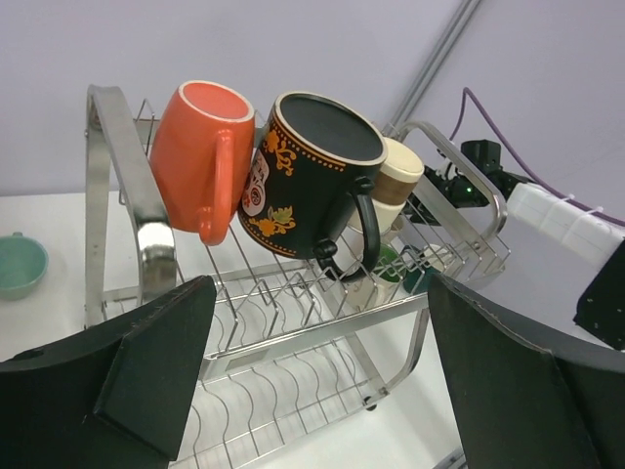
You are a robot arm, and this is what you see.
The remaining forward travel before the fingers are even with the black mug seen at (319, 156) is 13.8 centimetres.
